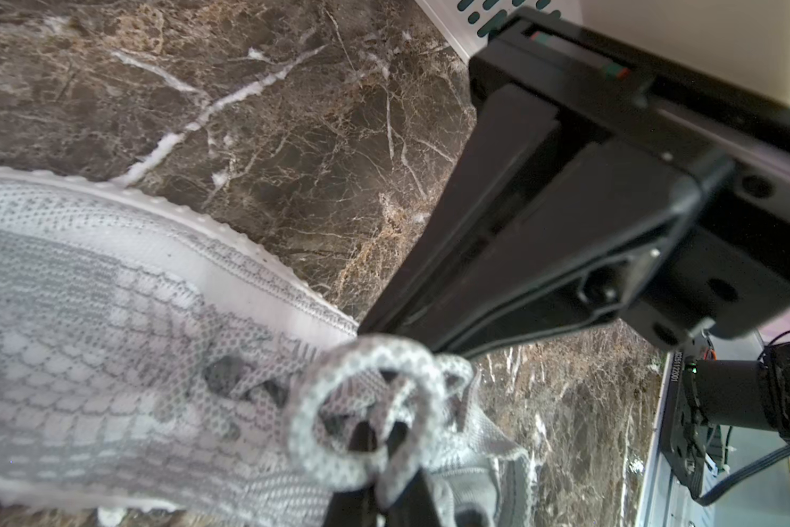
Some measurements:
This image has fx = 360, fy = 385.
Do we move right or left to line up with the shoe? left
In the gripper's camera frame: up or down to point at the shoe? up
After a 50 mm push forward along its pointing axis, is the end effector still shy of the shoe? no
